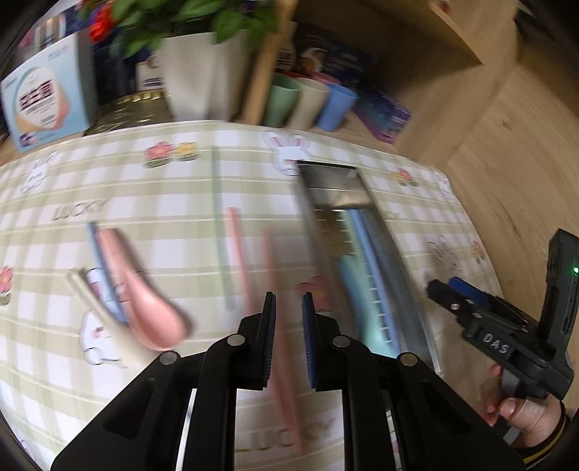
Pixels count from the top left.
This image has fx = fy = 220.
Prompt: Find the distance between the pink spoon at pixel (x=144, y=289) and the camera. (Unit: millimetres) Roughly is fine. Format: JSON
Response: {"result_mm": 160}

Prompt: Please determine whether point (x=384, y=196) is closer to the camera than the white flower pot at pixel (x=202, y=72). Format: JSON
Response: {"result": false}

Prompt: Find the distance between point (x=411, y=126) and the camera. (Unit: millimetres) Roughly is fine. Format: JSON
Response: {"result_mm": 467}

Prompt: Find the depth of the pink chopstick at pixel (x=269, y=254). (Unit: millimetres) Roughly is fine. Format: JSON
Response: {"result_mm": 227}

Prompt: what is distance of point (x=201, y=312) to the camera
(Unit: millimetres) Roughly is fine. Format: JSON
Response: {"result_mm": 177}

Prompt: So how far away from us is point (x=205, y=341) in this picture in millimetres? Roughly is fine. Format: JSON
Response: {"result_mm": 165}

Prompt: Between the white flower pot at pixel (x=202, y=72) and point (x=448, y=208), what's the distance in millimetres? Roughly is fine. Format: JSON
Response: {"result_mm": 557}

